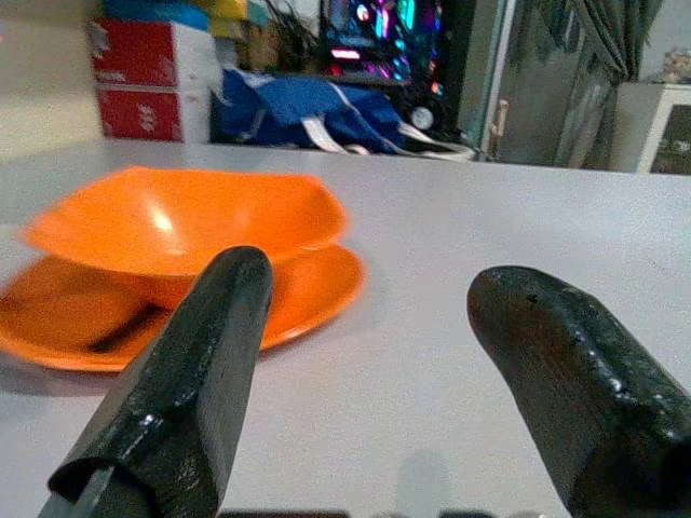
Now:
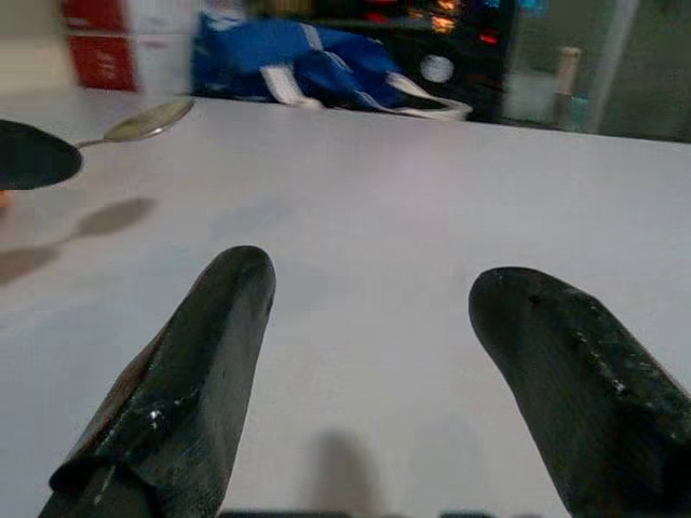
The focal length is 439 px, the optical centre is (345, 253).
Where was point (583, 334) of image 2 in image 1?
on the gripper
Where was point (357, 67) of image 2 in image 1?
[371, 118]
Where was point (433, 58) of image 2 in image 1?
[419, 110]
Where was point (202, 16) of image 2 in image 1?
[230, 73]
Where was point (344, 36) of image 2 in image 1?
[365, 92]
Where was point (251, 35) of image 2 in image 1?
[286, 91]
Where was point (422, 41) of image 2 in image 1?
[407, 96]
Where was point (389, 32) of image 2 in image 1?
[382, 88]
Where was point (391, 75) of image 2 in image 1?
[401, 124]
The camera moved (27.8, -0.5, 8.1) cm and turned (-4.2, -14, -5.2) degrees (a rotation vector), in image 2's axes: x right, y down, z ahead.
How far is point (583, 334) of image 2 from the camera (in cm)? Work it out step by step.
Match in image 1: it moves with the camera, so can't triangulate
Estimated depth ≈ 6.8 cm
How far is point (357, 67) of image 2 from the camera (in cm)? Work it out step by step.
Match in image 1: (371, 118)
Lens distortion: small
Without the rotation = (371, 118) rotated by (4.2, 14, 5.2) degrees = (500, 82)
Shift in x = 500 − 357 = 143 px
Pixels from centre = 500 − 345 = 155 px
Depth = (focal length × move right − pixels from centre × move ahead) ÷ shift = (439 × 27.8 − 155 × 8.1) ÷ 143 = (12204.2 − 1255.5) ÷ 143 = 10948.7 ÷ 143 = 76.6 cm
